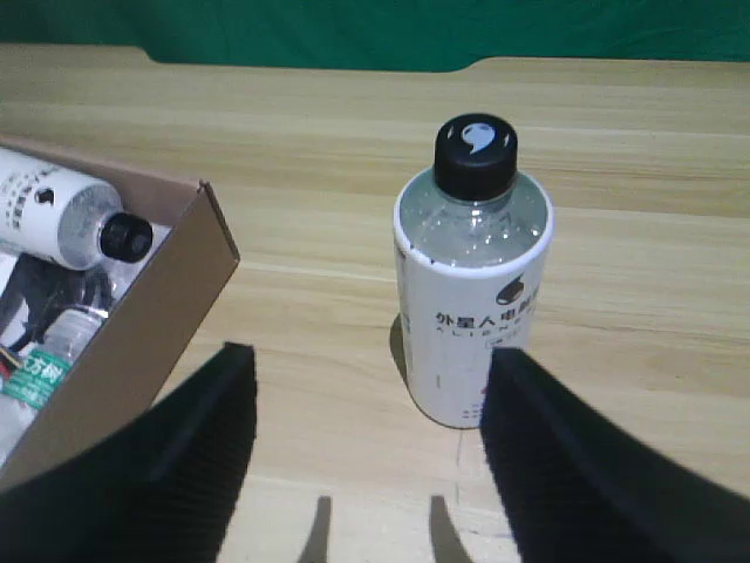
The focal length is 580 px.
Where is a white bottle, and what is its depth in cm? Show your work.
Pixel: (472, 217)
Endpoints: (397, 270), (541, 270)
Apparent size = 541 - 397 = 144 px
Actual size: about 5.8 cm
Depth = focal length * actual size / apparent size = 580 * 5.8 / 144 = 23.4 cm
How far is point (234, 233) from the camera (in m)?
0.445
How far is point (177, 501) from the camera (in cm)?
7.6
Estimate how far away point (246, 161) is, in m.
0.495
